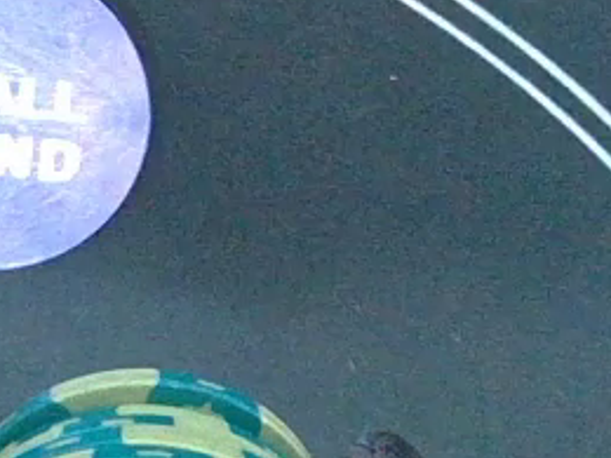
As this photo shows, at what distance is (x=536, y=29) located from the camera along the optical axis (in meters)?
0.16

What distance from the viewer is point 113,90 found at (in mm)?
137

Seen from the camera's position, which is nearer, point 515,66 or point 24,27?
point 24,27

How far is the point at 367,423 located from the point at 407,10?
0.219 feet

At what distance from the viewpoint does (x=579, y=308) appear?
0.532ft

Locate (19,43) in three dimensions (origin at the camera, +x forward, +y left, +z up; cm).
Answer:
(13.3, 4.3, 2.8)

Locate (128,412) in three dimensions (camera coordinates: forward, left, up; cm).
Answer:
(8.3, 1.6, -1.6)

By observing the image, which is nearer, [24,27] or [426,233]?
[24,27]

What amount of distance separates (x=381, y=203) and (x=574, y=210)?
0.03 meters

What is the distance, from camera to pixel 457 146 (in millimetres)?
156

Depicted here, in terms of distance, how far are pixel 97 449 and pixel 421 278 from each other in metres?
0.09

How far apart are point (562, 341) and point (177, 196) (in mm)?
68

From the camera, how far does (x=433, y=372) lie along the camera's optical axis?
0.513 feet

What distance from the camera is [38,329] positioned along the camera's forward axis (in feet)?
0.46

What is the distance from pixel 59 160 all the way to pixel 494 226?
0.07 meters

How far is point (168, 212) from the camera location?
14.4cm

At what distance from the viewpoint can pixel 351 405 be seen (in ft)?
0.50

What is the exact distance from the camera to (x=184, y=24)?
143 millimetres

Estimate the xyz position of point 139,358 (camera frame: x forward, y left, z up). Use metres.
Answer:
(0.144, 0.026, -0.020)
